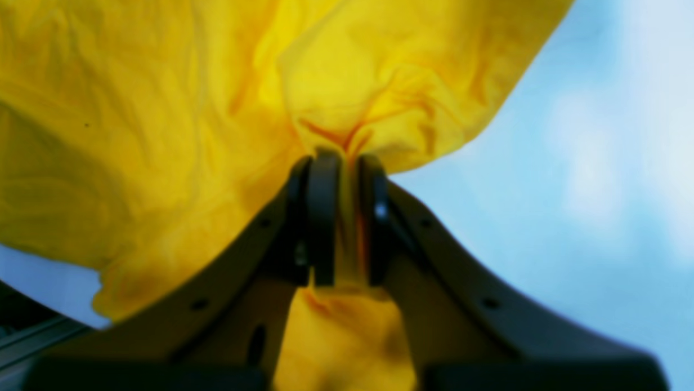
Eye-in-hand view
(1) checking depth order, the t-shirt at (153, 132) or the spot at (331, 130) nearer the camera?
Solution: The spot at (331, 130).
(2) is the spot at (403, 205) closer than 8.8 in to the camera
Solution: Yes.
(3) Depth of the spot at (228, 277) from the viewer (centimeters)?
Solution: 6.6 cm.
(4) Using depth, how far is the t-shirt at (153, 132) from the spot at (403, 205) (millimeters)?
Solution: 137 mm.
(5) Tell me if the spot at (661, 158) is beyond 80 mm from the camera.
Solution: Yes.
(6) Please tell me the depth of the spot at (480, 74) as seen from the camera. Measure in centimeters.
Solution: 12.0 cm.
